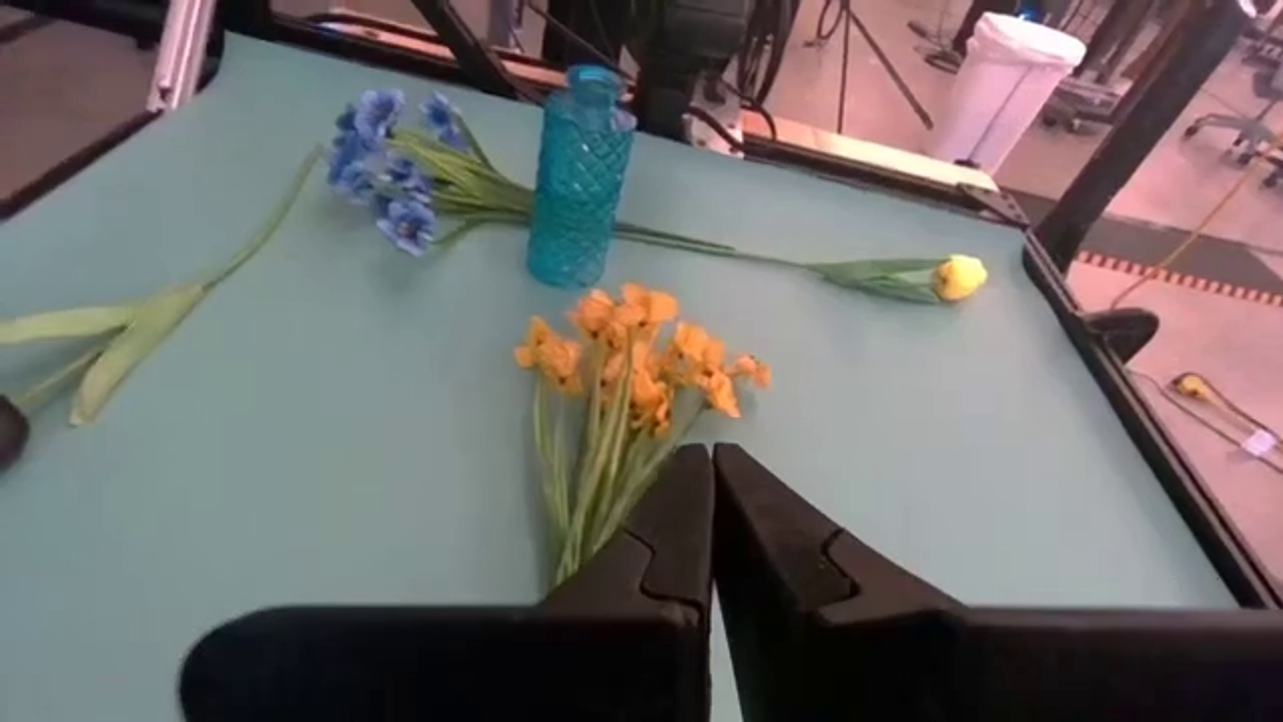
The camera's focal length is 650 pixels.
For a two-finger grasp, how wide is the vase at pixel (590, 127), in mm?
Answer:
My estimate is 51 mm.
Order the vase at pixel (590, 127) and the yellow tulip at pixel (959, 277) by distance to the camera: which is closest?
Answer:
Should be the vase.
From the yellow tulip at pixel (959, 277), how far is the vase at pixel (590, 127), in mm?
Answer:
Roughly 330 mm.
